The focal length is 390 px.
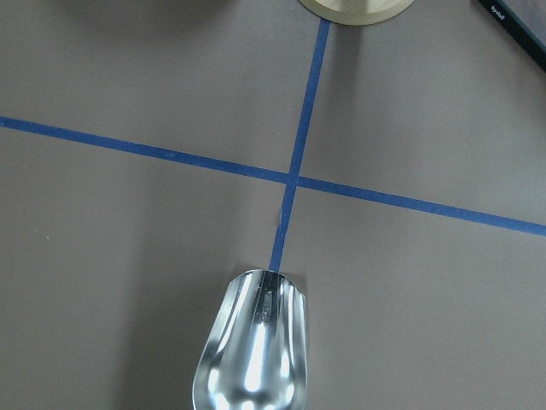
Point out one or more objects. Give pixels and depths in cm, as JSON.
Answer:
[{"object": "metal scoop", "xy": [252, 350], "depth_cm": 35.1}]

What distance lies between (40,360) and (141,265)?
0.133 metres

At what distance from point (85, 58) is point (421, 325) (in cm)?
41.4

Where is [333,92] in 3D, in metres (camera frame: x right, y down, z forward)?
(0.058, -0.107, 0.381)

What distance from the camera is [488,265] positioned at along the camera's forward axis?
37.7 cm

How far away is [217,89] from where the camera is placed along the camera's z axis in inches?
15.04

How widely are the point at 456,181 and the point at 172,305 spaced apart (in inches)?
11.70

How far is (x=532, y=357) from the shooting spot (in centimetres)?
37.5

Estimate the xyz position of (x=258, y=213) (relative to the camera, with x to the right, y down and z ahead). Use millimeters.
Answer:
(-15, 9, 379)

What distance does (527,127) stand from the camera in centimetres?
37.9

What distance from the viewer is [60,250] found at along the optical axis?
38.0 centimetres

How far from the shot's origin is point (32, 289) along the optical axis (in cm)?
37.9

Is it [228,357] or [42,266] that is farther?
[42,266]

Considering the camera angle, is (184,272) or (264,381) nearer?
(264,381)

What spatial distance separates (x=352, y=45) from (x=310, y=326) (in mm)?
274

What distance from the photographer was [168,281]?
0.379m

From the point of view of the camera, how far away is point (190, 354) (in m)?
0.378
